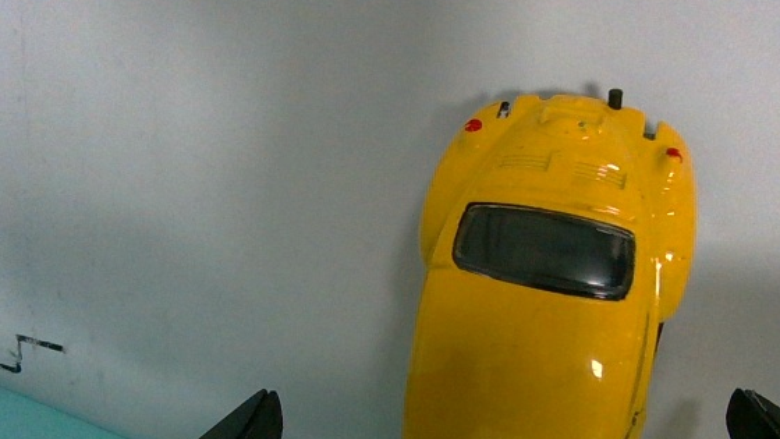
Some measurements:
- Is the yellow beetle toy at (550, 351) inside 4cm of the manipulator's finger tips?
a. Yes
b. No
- a. Yes
